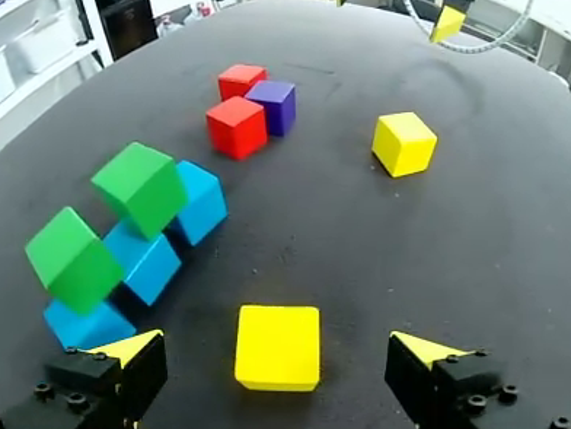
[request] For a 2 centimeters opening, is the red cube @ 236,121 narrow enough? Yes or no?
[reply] no
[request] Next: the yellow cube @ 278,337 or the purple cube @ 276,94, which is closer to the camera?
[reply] the yellow cube
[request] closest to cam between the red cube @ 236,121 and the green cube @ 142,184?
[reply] the green cube
